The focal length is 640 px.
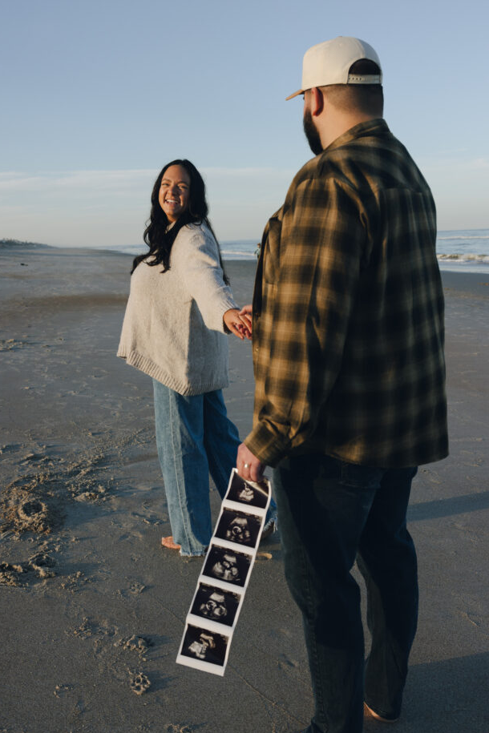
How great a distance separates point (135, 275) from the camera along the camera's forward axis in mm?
3348

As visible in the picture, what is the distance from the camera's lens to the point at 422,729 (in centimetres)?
219

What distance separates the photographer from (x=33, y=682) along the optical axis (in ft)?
7.71

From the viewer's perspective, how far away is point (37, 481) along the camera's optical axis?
4.31 m

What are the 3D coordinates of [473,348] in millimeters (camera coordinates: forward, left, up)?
(9515, -3364, 257)

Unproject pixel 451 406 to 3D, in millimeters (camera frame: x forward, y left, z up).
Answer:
(6404, -2056, -399)

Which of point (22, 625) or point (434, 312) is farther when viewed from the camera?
point (22, 625)

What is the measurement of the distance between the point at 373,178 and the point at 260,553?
7.78ft

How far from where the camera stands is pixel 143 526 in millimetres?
3695

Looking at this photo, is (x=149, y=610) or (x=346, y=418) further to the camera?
(x=149, y=610)

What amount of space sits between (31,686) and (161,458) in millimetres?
1336

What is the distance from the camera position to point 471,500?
408cm

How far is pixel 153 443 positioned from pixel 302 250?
12.3 ft

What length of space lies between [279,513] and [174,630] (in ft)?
3.78

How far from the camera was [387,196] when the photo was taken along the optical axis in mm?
1657

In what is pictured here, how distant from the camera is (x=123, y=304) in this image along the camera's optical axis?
15.2 meters

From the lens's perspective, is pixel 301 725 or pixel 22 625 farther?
pixel 22 625

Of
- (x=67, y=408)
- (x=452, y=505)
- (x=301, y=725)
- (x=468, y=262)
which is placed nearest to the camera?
(x=301, y=725)

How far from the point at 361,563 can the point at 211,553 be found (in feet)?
1.86

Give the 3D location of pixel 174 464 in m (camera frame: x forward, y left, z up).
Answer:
(3.35, 0.37, -0.51)

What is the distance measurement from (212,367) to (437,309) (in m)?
1.56

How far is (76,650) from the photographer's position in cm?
255

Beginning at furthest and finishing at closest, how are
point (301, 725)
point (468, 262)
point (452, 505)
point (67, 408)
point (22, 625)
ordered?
1. point (468, 262)
2. point (67, 408)
3. point (452, 505)
4. point (22, 625)
5. point (301, 725)
